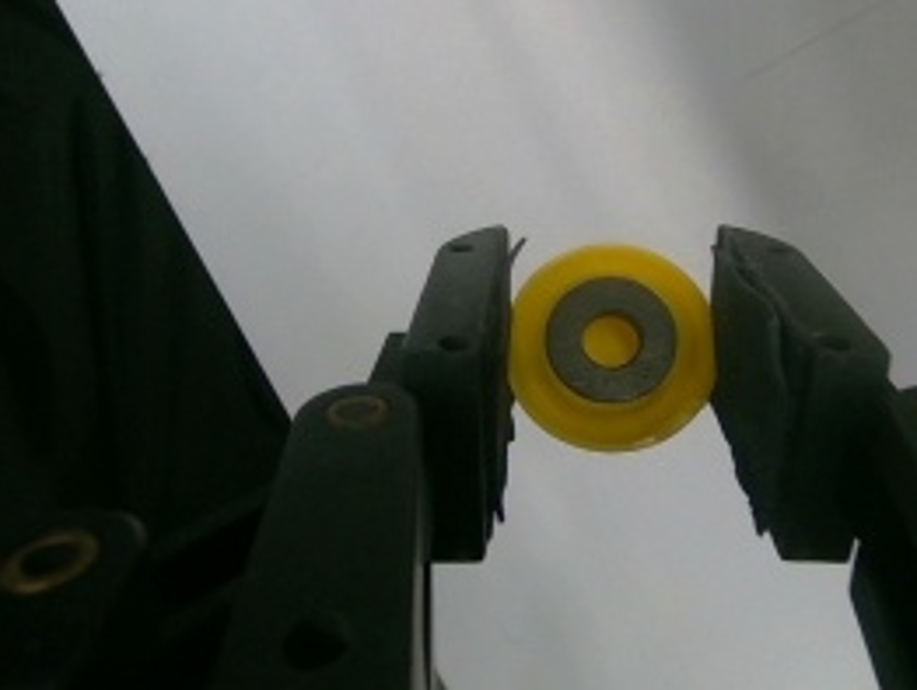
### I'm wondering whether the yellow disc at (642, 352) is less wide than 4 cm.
Yep.

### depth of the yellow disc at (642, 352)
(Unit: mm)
Somewhere near 88 mm.

